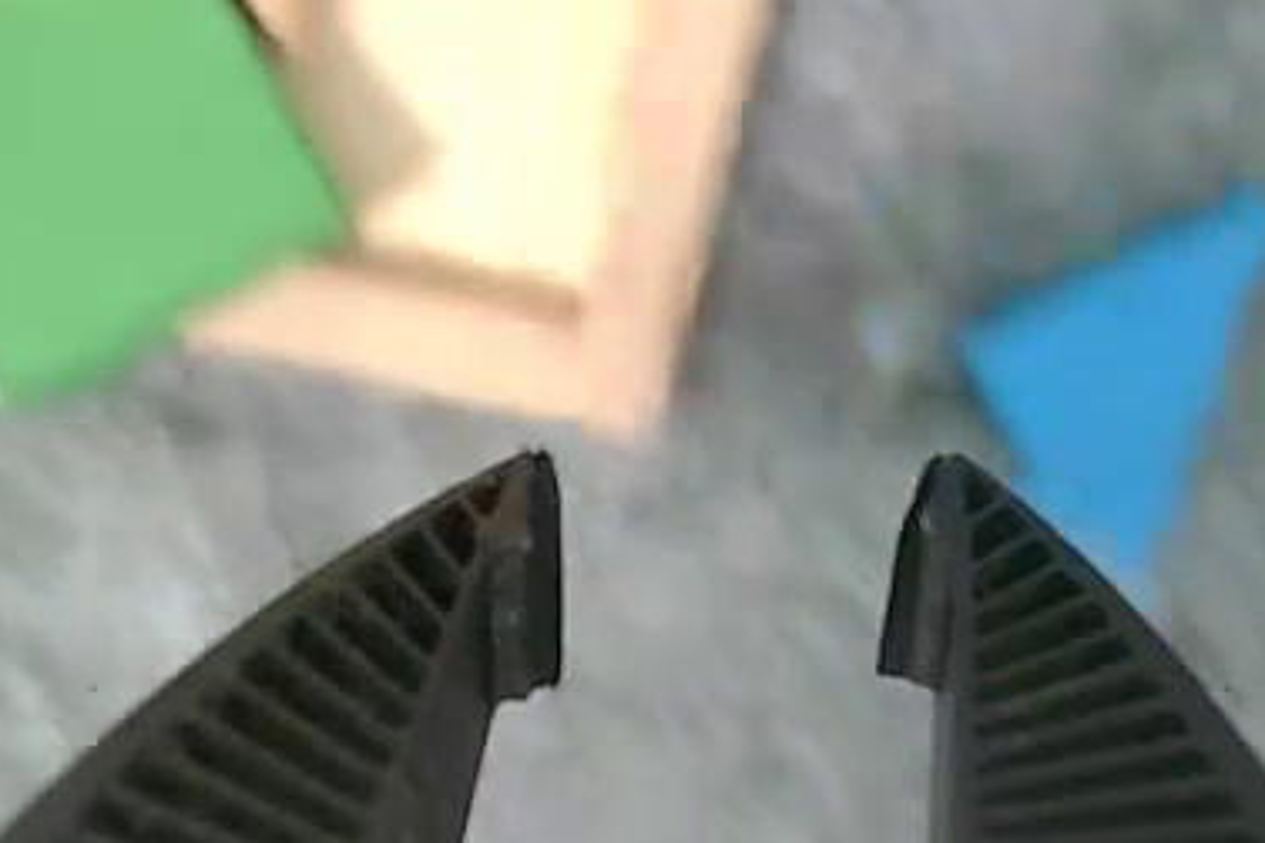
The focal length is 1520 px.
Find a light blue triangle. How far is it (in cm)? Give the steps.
Location: (1122, 361)
Endpoints: (958, 326), (1217, 407)
Apparent size = sqrt((1217 - 958)^2 + (407 - 326)^2) = 271 px
Real size ≈ 2.7 cm
Distance = focal length * real size / apparent size = 1520 * 2.7 / 271 = 15.1 cm
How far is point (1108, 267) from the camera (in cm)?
15.9
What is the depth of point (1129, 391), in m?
0.158
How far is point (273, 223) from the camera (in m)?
0.148
